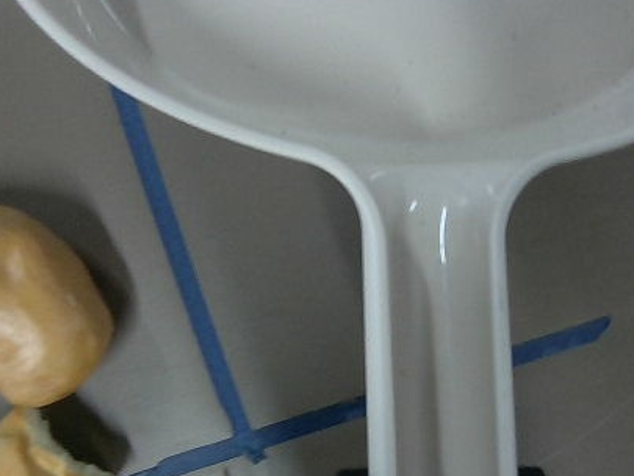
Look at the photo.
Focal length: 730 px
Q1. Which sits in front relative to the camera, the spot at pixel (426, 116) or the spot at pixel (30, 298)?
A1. spot at pixel (426, 116)

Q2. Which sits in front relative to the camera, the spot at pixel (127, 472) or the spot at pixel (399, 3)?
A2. spot at pixel (399, 3)

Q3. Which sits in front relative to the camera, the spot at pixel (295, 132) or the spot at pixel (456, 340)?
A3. spot at pixel (456, 340)

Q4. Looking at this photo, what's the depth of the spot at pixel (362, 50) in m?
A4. 0.212

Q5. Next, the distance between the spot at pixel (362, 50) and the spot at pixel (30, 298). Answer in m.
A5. 0.171

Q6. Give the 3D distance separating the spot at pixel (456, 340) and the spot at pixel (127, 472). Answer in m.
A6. 0.251

